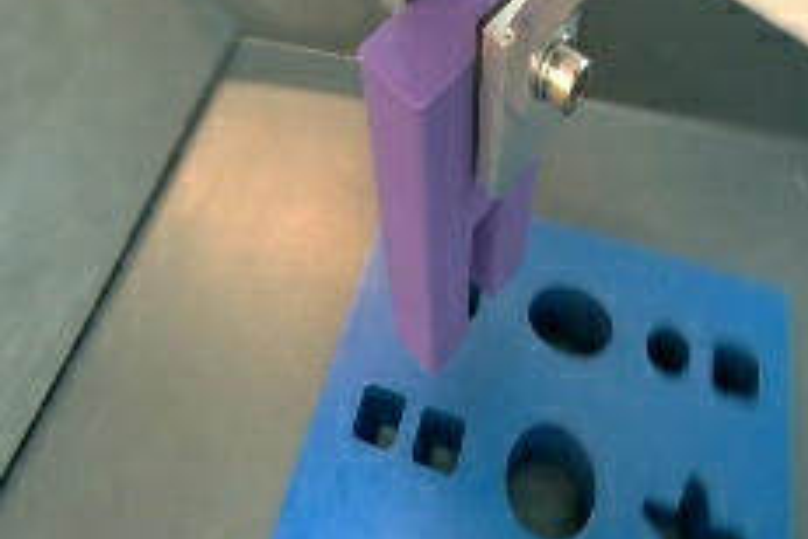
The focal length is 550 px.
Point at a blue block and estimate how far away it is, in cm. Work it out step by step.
Location: (631, 376)
Edges: (302, 455), (788, 455)
Span in pixels = 788 − 302 = 486 px
Actual span ≈ 23.6 cm
Distance = focal length × actual span / span in pixels = 550 × 23.6 / 486 = 26.7 cm
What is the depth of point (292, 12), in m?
0.463
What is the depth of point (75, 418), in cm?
34.6
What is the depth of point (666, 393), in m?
0.274
